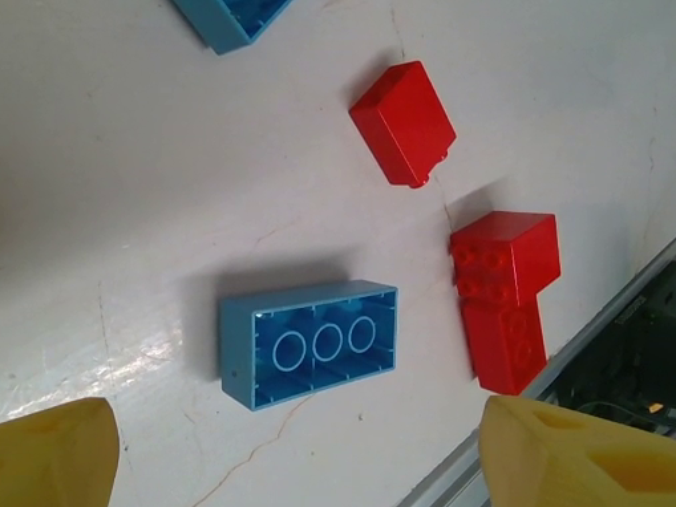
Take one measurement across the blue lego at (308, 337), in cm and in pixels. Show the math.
True size ~ 3.4 cm
Edges: (302, 288), (316, 390)
Apparent size = sqrt((316 - 302)**2 + (390 - 288)**2) = 103 px
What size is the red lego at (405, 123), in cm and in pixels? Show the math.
True size ~ 4.2 cm
Edges: (379, 78), (431, 169)
Apparent size = sqrt((431 - 379)**2 + (169 - 78)**2) = 105 px
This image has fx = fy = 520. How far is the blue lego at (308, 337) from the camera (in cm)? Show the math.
Depth = focal length * true size / apparent size = 520 * 3.4 / 103 = 17.2 cm
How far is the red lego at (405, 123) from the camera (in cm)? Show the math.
Depth = focal length * true size / apparent size = 520 * 4.2 / 105 = 20.8 cm
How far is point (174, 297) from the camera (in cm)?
16.6
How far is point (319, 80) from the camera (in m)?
0.193
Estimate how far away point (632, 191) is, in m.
0.366
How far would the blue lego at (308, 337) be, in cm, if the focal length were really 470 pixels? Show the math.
Depth = focal length * true size / apparent size = 470 * 3.4 / 103 = 15.5 cm
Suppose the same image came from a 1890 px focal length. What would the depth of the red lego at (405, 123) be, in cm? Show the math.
Depth = focal length * true size / apparent size = 1890 * 4.2 / 105 = 75.6 cm
